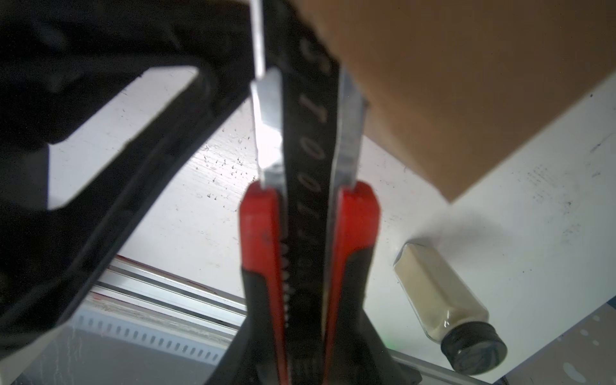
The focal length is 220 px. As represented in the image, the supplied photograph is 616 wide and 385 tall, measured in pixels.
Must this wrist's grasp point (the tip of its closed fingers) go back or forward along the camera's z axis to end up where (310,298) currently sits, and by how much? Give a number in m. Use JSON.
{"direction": "back", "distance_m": 0.033}

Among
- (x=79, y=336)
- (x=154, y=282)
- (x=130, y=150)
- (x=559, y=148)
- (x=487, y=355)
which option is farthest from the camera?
(x=79, y=336)

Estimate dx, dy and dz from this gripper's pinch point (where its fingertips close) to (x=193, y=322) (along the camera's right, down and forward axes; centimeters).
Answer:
(-15.0, 11.6, 19.4)

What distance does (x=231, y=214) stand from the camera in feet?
0.748

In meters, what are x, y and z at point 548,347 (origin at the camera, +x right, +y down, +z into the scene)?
(0.435, 0.268, 0.388)

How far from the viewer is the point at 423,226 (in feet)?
0.798

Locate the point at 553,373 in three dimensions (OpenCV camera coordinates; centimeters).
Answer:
(42.7, 29.8, 37.2)

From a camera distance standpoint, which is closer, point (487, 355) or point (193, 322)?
point (487, 355)

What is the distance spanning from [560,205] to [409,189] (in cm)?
17.6

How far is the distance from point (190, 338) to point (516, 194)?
1.431 feet

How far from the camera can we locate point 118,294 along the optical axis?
26.4cm

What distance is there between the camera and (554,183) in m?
0.229

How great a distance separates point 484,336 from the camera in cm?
16.0

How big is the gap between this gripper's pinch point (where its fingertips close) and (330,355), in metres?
0.035

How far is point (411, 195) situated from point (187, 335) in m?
0.336

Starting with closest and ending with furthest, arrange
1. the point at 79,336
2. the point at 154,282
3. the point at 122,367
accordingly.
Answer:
the point at 154,282, the point at 79,336, the point at 122,367

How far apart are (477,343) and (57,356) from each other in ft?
1.661

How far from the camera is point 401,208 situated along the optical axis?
233 mm

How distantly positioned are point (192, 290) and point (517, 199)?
1.276 feet

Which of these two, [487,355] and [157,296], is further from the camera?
[157,296]

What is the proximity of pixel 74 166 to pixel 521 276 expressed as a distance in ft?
1.700

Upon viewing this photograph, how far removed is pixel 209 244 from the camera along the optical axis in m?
0.242

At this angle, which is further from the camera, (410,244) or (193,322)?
(193,322)

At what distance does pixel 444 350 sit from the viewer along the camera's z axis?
17.3 cm

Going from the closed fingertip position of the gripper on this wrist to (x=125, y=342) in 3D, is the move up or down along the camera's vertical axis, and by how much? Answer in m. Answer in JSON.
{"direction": "down", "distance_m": 0.146}

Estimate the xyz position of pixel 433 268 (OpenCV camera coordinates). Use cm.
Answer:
(12.7, 7.4, 21.6)

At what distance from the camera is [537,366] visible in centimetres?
39.1
